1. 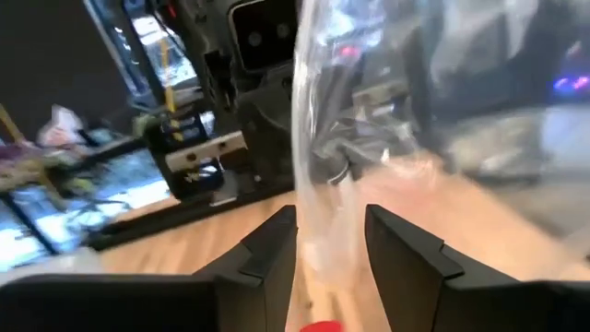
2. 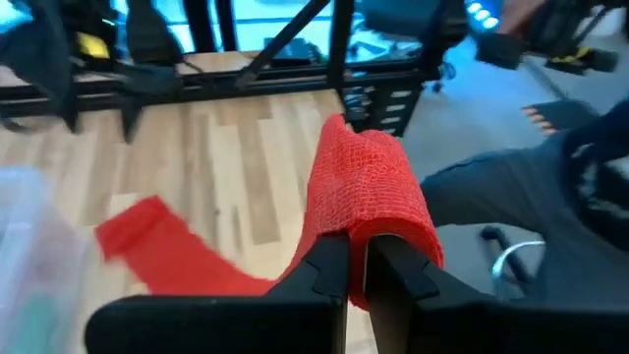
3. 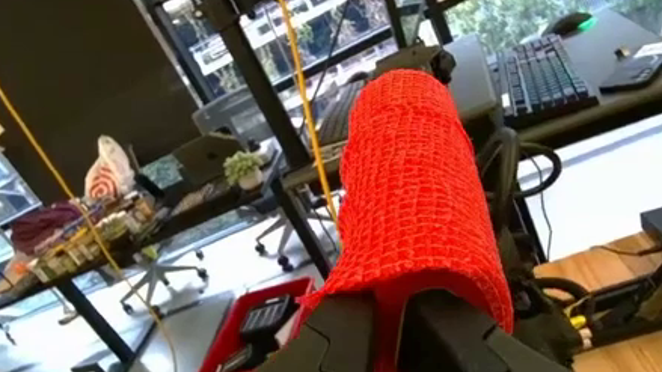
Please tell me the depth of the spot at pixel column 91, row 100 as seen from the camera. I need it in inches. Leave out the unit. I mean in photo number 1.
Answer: 117.6
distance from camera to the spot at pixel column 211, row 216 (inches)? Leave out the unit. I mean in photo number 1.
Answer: 24.5
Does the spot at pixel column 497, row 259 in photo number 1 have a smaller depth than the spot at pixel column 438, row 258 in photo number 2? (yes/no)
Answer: No.
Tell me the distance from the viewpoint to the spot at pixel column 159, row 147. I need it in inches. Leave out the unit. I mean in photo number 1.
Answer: 7.4
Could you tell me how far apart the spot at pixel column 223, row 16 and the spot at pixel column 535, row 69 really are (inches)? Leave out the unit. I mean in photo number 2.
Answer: 86.0
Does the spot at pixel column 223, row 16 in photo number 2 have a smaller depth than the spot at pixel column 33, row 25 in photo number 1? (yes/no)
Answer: Yes.
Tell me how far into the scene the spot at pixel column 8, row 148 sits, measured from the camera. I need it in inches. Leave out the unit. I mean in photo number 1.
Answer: 81.0
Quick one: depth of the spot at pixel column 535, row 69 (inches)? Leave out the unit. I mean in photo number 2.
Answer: 89.7
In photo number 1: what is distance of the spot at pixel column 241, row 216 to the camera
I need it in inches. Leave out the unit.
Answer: 22.9
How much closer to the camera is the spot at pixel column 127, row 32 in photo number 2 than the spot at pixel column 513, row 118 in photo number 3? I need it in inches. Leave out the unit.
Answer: 14.0
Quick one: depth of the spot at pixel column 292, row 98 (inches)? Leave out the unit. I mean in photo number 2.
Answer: 27.5
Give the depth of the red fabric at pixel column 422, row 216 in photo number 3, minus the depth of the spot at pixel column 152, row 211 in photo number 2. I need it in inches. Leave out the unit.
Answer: -16.1
